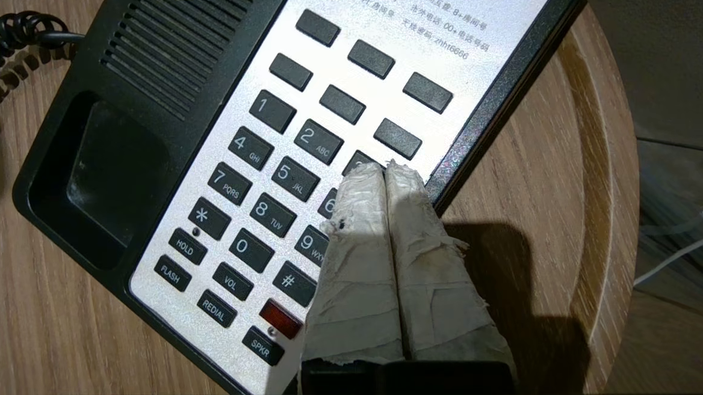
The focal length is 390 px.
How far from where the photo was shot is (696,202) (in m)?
0.510

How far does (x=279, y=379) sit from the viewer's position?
13.1 centimetres

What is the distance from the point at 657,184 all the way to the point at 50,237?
0.630m

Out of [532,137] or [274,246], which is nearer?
[274,246]

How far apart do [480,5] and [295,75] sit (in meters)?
0.060

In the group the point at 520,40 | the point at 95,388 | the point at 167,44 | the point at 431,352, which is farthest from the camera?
the point at 95,388

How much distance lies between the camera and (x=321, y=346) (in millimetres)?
68

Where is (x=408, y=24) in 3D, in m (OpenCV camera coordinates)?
(0.018, -0.054, 0.123)

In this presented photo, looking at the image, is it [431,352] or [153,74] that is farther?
[153,74]

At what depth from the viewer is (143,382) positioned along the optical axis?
17.3cm

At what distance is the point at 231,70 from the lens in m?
0.136

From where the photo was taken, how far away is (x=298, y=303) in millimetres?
129

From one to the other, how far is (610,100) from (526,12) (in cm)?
6.9

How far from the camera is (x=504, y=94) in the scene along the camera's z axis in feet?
0.381

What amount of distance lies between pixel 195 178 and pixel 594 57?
0.162 m

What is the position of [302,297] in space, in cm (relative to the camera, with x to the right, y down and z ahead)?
(-1.6, 3.3, 12.9)

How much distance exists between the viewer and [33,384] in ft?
0.611

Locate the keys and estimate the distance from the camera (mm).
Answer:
(295, 180), 131 mm
